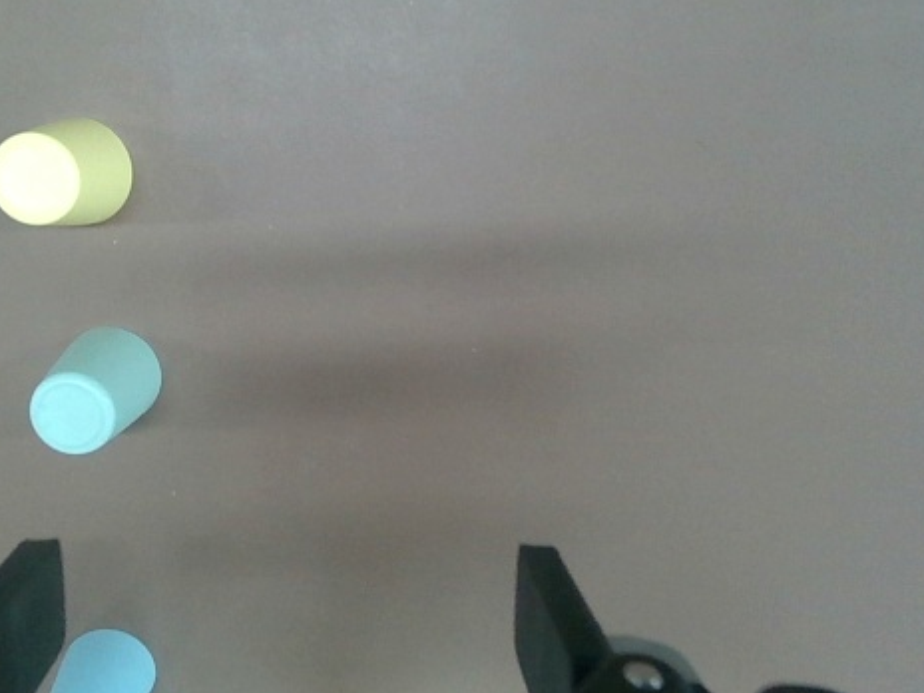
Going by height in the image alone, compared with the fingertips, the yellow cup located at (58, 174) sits higher.
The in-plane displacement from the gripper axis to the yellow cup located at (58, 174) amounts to 16 cm to the left and 9 cm up.
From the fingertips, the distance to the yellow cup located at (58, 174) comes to 37 cm.
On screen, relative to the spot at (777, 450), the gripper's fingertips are lower.
